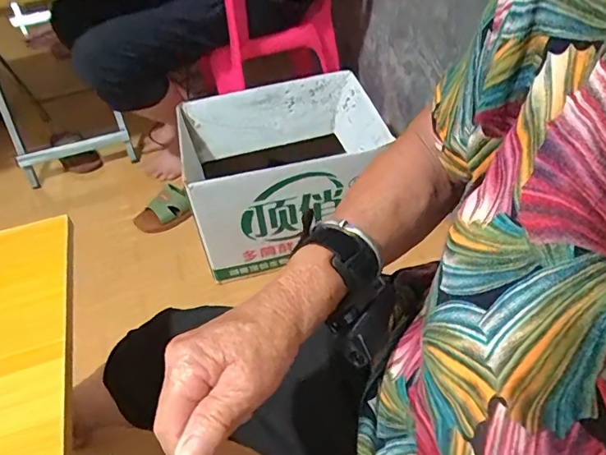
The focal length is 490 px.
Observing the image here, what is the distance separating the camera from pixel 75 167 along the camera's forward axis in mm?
1253

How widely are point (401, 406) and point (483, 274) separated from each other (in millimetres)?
129

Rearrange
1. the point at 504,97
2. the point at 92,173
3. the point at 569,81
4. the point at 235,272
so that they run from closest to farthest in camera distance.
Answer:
the point at 569,81, the point at 504,97, the point at 235,272, the point at 92,173

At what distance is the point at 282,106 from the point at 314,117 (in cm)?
7.4

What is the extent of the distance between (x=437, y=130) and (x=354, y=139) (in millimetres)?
628

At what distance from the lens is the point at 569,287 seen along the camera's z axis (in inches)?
8.29

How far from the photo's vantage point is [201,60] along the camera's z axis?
1.192 meters

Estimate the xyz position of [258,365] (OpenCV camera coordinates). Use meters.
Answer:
(-0.026, 0.079, 0.282)

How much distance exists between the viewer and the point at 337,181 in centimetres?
87.4

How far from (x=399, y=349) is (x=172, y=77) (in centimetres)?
92.7

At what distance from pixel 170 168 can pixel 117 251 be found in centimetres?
26.5

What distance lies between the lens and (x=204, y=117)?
98.7 centimetres

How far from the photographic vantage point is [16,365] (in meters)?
0.358

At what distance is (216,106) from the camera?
39.00 inches

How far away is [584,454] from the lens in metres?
0.199

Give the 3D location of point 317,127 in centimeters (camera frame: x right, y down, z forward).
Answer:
(3.1, -21.6, 106.5)

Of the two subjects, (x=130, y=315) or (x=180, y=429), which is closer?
(x=180, y=429)

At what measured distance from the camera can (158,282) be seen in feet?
3.326

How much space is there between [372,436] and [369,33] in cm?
101.7

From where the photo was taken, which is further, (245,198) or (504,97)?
(245,198)

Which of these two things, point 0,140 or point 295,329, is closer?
point 295,329

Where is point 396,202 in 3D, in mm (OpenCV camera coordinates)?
(70, -19, 372)

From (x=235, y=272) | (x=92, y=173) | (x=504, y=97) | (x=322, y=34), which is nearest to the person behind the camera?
(x=504, y=97)
